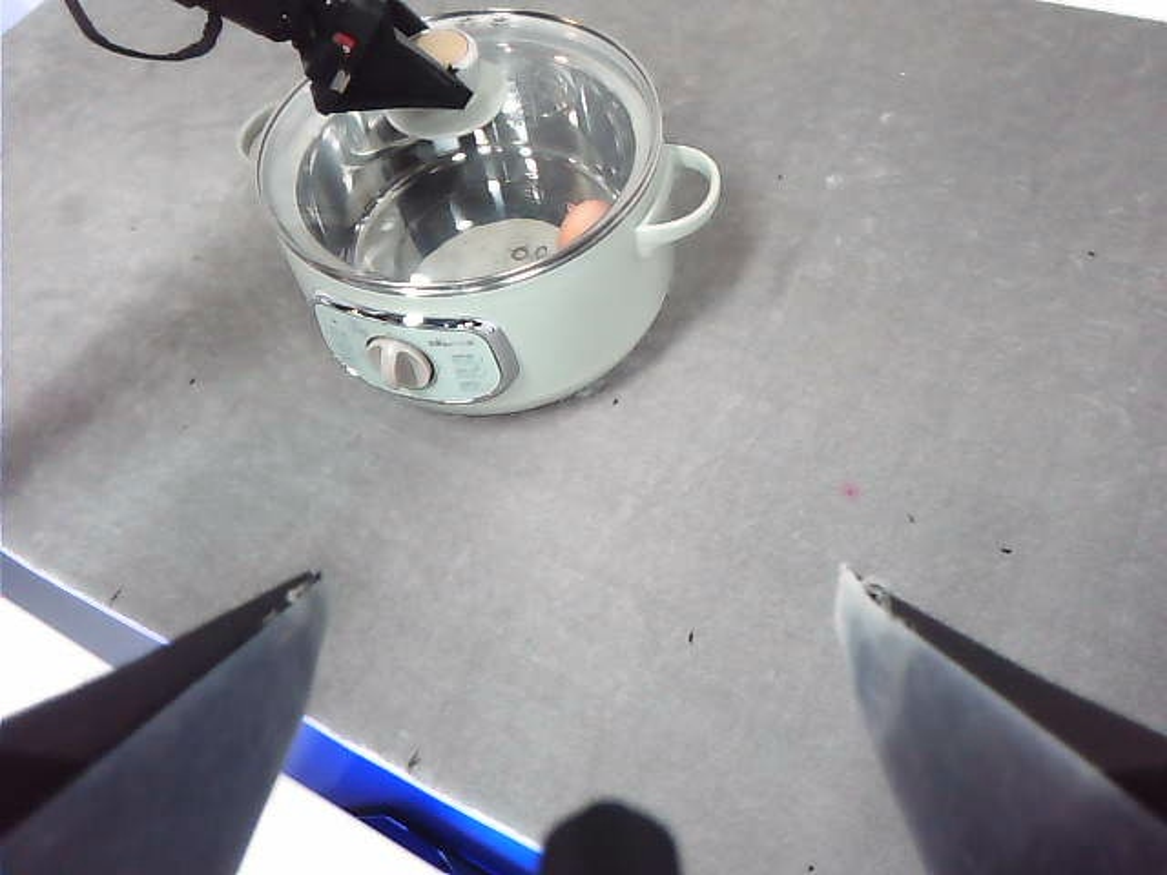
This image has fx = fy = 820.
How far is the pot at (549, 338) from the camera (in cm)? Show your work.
Physical size: about 22.8 cm
Edges: (312, 307), (661, 121)
Apparent size = sqrt((661 - 312)^2 + (307 - 121)^2) = 395 px
Distance from the camera = focal length * physical size / apparent size = 820 * 22.8 / 395 = 47.3 cm
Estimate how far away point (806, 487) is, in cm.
49.3
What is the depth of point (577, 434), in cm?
52.7
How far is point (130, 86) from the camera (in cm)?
75.7
